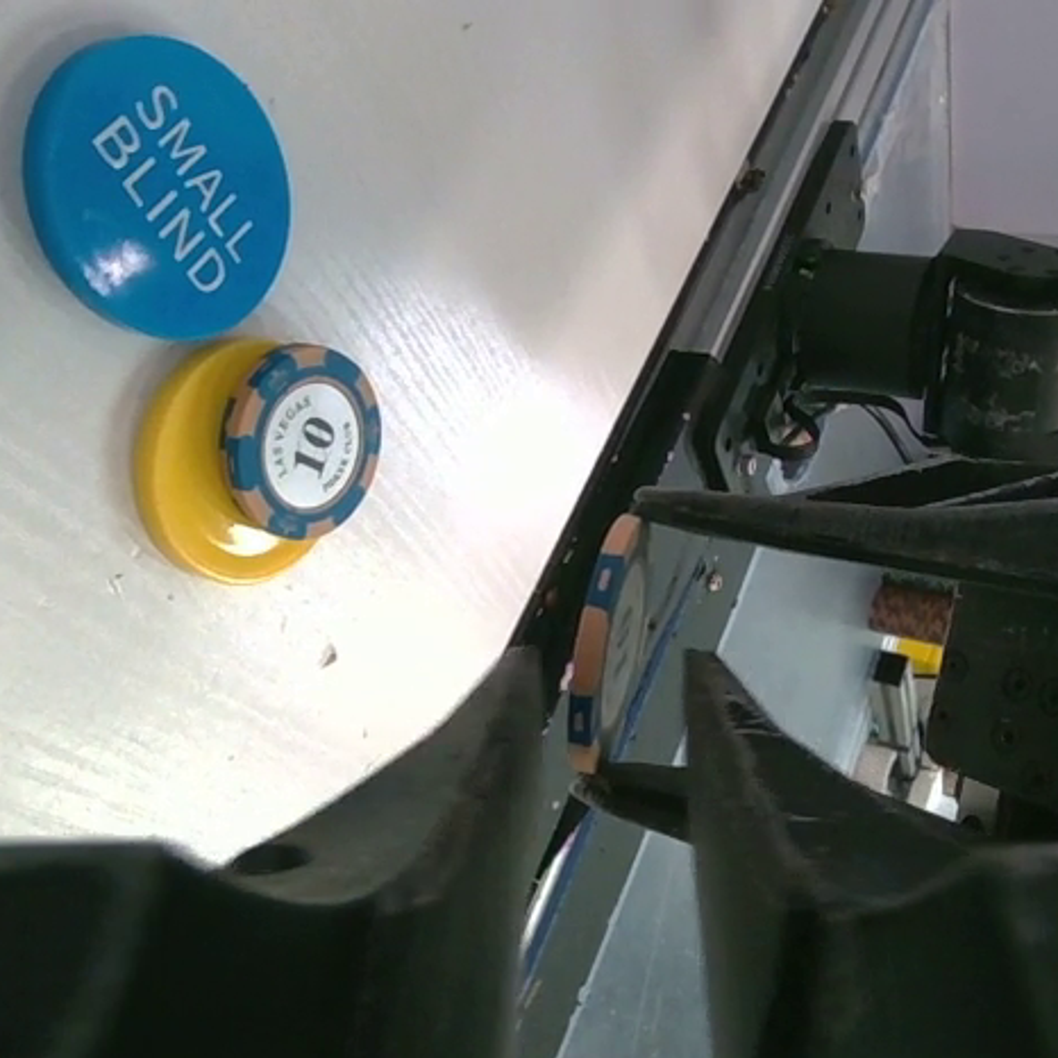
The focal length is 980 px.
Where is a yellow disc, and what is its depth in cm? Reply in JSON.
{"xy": [203, 532], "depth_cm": 18.8}
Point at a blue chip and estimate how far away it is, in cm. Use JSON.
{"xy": [157, 169], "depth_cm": 16.3}
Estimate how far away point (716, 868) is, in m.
0.107
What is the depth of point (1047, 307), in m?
0.366
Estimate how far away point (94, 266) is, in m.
0.158
